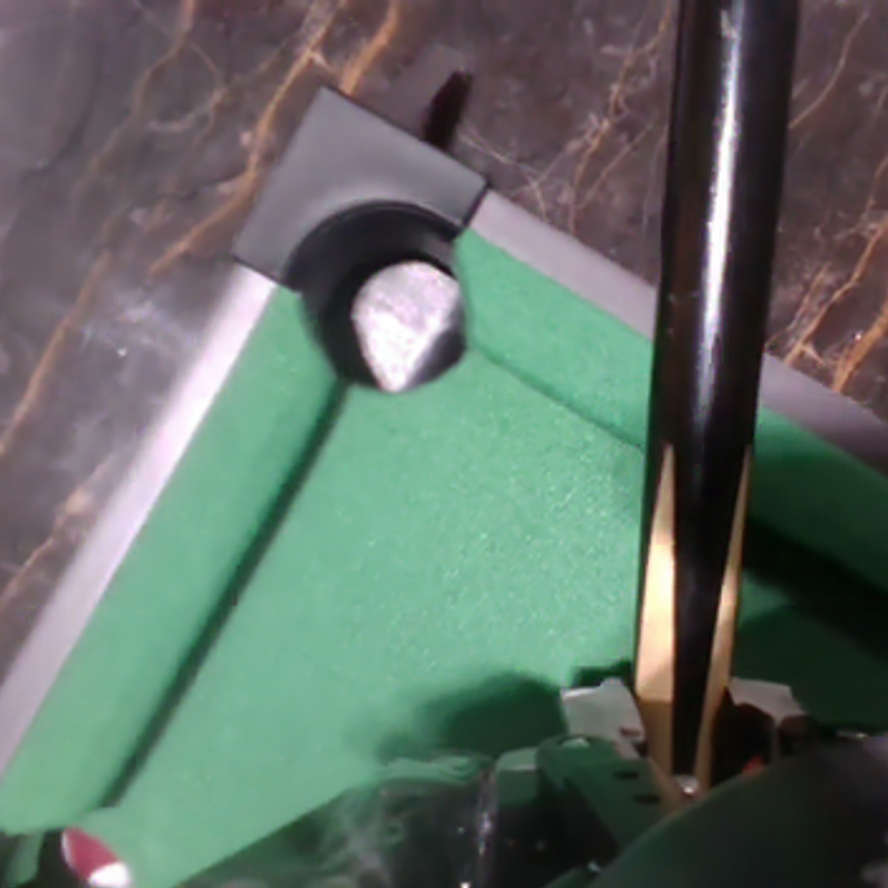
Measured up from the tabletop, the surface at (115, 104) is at 0.0 cm.
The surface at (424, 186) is 7.5 cm above the tabletop.
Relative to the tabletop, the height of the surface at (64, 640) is 7.0 cm.
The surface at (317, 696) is 5.4 cm above the tabletop.
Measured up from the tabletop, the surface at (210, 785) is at 5.4 cm.
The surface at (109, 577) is 7.1 cm above the tabletop.
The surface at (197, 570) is 6.9 cm above the tabletop.
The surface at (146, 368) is 0.0 cm above the tabletop.
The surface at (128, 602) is 7.0 cm above the tabletop.
